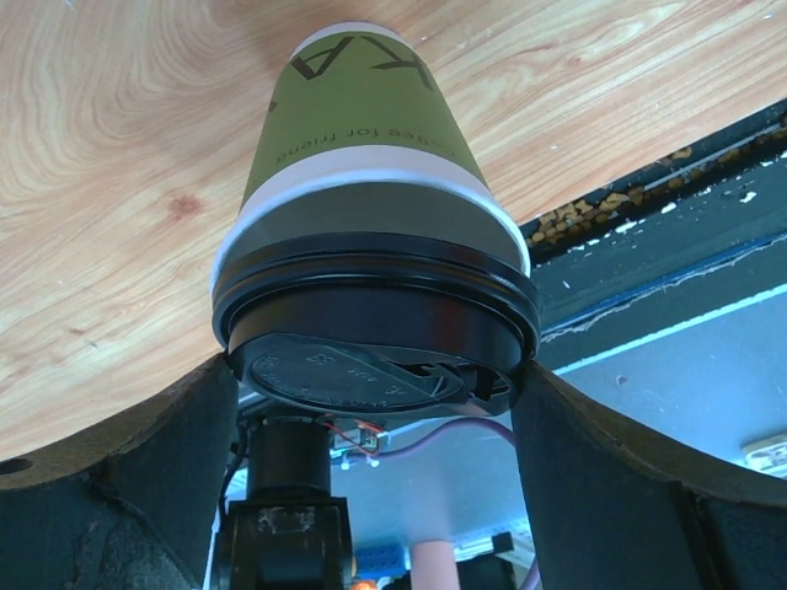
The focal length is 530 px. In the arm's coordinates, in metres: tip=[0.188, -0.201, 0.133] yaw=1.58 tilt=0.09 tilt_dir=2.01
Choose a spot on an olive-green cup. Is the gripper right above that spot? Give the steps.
Olive-green cup: pixel (365, 165)
Going straight down, the gripper lands at: (354, 125)
Offset right in the image ≈ -0.002 m
Offset up in the image ≈ 0.052 m (measured parallel to the ground, though from here the point appears below the landing spot)
Image right, in the arm's axes = (cos(yaw), sin(yaw)) = (cos(1.58), sin(1.58)) = (-0.009, 1.000)
Image up, in the arm's axes = (-sin(yaw), cos(yaw)) = (-1.000, -0.009)
Move = offset right × image right + offset up × image up = -0.002 × (-0.009, 1.000) + 0.052 × (-1.000, -0.009) = (-0.052, -0.002) m
Target = tip + move = (0.188, -0.201) + (-0.052, -0.002) = (0.136, -0.203) m
Distance to move = √((-0.052)² + (-0.002)²) = 0.052 m
Lined up (within 0.02 m)? 0.052 ≥ 0.02, so no
